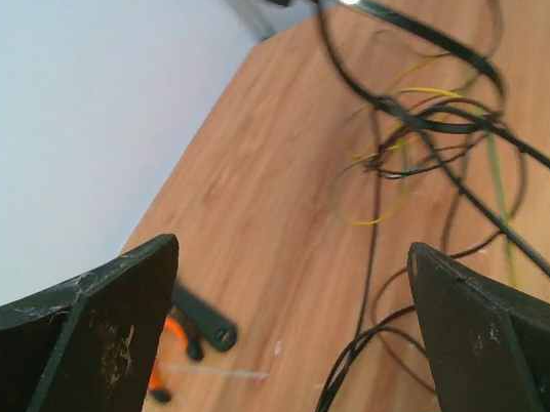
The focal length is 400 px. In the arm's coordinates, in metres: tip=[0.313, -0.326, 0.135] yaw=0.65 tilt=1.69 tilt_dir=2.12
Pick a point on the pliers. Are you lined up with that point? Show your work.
Pliers: at (191, 319)
Spot straight below the gripper: (429, 364)
Error right in the picture ≈ -0.187 m
Error up in the picture ≈ 0.086 m
Picture right, in the arm's axes = (cos(yaw), sin(yaw)) = (cos(0.65), sin(0.65)) = (0.796, 0.605)
Picture up, in the arm's axes = (-sin(yaw), cos(yaw)) = (-0.605, 0.796)
Move = error right * picture right + error up * picture up = -0.187 * (0.796, 0.605) + 0.086 * (-0.605, 0.796) = (-0.201, -0.045) m
New position = tip + move = (0.313, -0.326) + (-0.201, -0.045) = (0.112, -0.371) m
Distance to move = sqrt((-0.201)^2 + (-0.045)^2) = 0.206 m
Lined up (within 0.02 m)? 0.206 >= 0.02, so no
